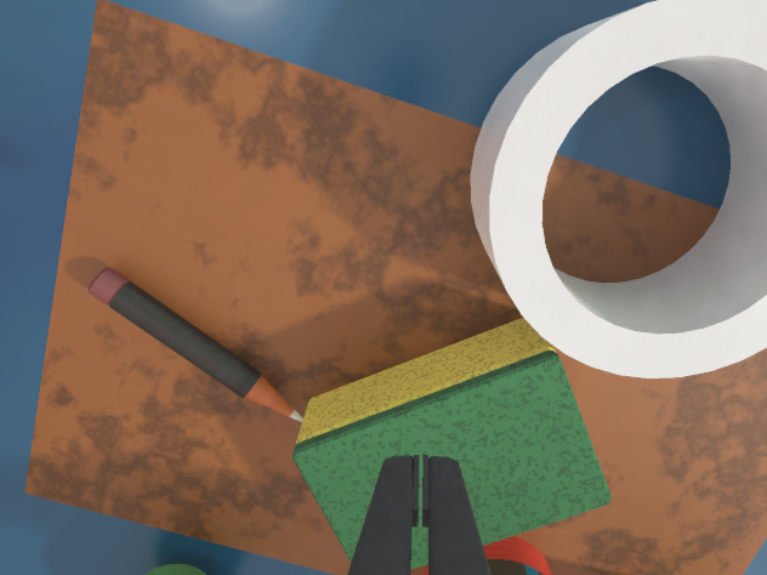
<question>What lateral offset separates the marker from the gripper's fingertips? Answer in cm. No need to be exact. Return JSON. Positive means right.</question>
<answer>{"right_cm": -9}</answer>
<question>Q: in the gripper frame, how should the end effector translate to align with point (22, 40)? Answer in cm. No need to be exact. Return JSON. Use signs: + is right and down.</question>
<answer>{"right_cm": -13, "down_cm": -8}</answer>
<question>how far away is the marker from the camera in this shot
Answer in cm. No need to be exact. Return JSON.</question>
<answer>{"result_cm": 21}</answer>
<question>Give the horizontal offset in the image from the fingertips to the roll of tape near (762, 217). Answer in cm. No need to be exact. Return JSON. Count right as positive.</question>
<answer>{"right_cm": 11}</answer>
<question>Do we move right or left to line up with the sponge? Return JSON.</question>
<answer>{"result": "right"}</answer>
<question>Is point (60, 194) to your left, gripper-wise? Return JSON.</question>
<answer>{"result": true}</answer>
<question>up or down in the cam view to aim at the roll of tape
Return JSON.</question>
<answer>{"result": "up"}</answer>
